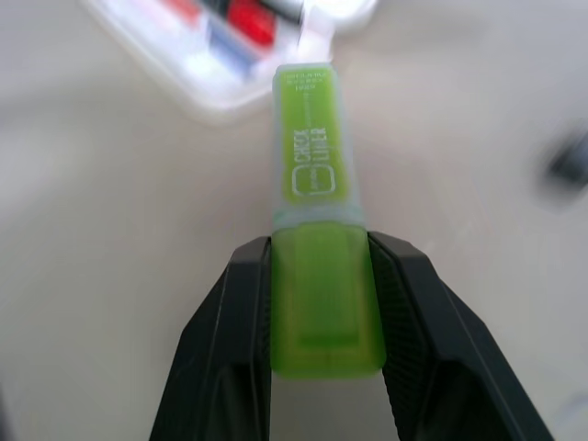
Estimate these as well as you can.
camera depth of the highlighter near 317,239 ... 8.7 cm
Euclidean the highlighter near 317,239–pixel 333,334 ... 2.3 cm
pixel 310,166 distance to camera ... 10.1 cm
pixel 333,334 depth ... 7.5 cm
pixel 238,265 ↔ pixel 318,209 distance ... 2.8 cm
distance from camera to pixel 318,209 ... 9.2 cm
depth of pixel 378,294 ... 8.1 cm
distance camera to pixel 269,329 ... 7.4 cm
